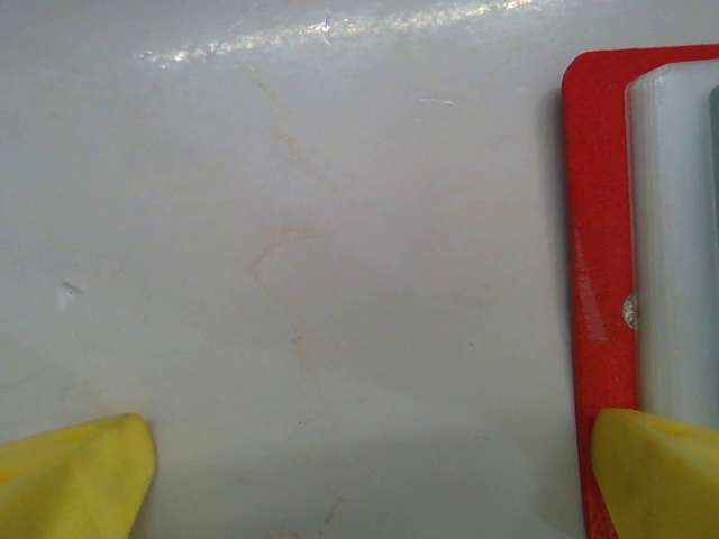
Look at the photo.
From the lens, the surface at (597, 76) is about 4 in away.
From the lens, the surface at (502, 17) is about 4 in away.
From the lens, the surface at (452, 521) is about 4 in away.
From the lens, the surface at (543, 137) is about 4 in away.
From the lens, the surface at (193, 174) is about 4 in away.
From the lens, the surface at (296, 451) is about 4 in away.
